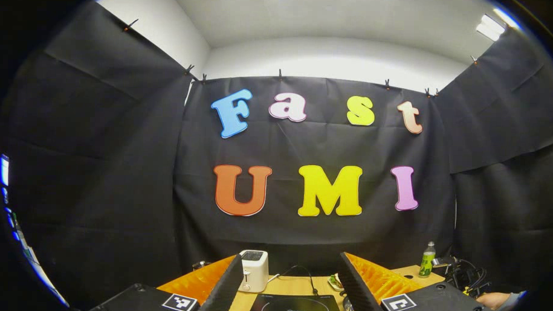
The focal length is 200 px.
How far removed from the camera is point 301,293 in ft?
1.82

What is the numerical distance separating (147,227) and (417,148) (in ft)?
4.99

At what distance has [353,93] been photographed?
1.14 metres

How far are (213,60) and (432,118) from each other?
6.987 feet

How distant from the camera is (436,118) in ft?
3.19

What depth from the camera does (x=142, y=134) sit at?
76.1 centimetres

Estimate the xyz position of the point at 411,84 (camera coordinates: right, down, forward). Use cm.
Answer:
(114.3, -74.2, 127.6)

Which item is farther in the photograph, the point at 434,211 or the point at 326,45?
the point at 326,45

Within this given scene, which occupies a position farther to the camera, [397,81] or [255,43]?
[255,43]

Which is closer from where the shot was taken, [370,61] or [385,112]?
[385,112]

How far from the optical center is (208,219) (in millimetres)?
899

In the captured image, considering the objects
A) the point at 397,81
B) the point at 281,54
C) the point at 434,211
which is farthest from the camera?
the point at 281,54

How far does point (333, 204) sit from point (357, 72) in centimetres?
143.8

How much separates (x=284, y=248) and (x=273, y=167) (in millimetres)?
470

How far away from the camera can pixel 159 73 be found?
0.84 metres

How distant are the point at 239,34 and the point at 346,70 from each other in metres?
1.30

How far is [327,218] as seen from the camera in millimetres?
885

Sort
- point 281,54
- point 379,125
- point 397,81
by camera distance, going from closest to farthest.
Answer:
point 379,125, point 397,81, point 281,54

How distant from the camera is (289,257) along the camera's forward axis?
822 mm

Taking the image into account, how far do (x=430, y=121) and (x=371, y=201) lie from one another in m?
0.77

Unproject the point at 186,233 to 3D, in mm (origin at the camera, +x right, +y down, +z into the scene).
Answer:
(-495, 455, 876)

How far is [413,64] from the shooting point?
1.42 meters

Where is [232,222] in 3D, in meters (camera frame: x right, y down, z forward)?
(-0.227, 0.374, 0.895)
